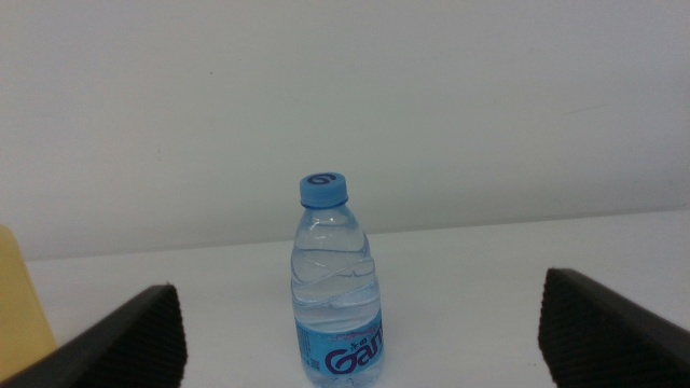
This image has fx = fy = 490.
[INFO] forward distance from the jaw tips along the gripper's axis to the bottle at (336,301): 18 cm
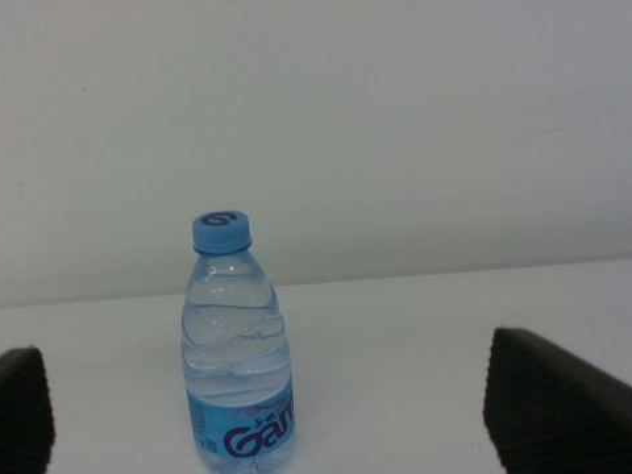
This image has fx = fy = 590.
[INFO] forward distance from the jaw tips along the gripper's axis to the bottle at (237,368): 18 cm
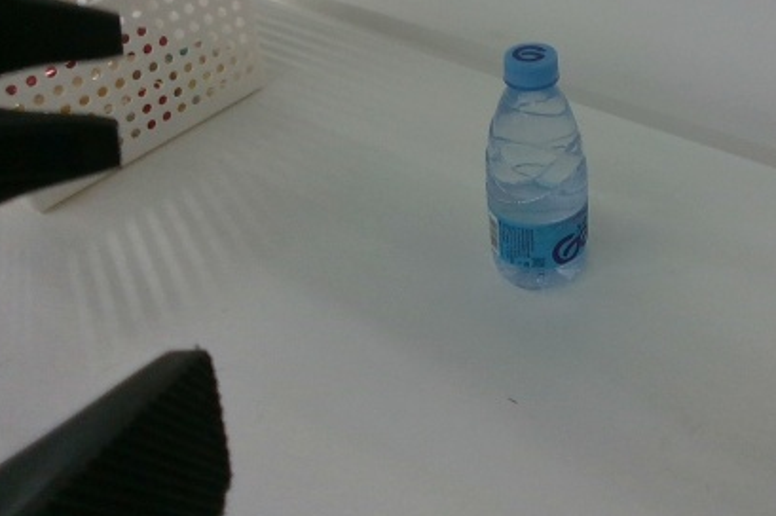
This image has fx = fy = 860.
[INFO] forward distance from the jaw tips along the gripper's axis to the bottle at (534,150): 40 cm
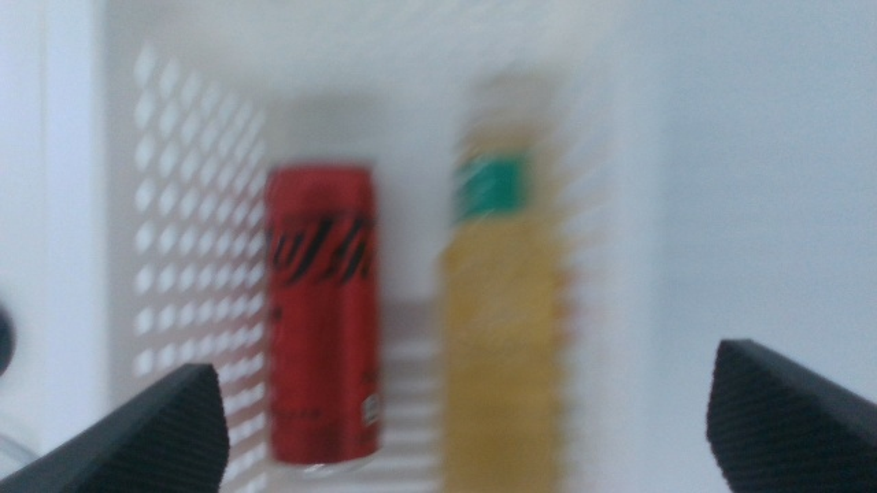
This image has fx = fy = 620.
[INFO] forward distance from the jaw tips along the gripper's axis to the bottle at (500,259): 16 cm
